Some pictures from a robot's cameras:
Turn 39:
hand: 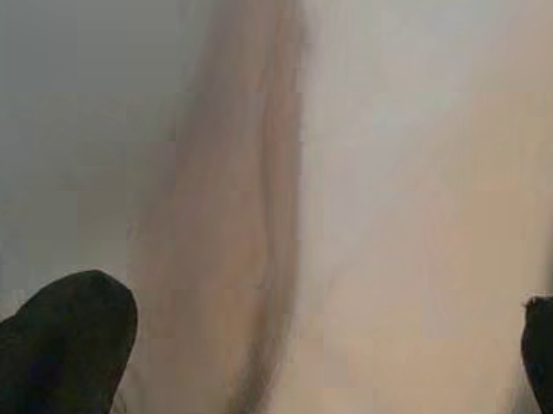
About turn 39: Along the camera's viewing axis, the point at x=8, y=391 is 7 cm out.
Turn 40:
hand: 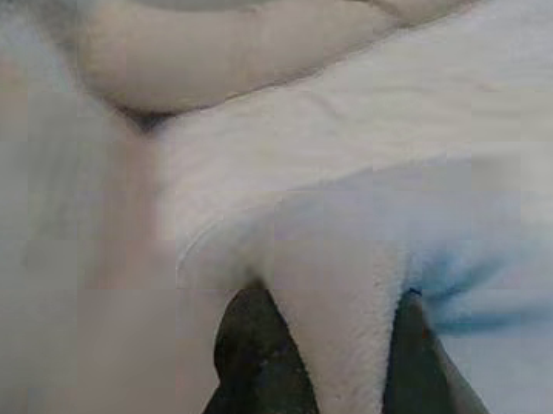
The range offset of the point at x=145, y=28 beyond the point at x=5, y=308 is 60 cm.
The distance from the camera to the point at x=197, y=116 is 100 cm.
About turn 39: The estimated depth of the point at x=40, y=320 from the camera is 8 cm.
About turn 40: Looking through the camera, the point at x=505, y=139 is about 66 cm away.
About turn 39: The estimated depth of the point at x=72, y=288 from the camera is 9 cm.
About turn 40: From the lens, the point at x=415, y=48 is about 96 cm away.
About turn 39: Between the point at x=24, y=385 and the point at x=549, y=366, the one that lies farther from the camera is the point at x=549, y=366.
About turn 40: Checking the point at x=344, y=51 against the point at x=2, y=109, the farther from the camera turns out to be the point at x=344, y=51.
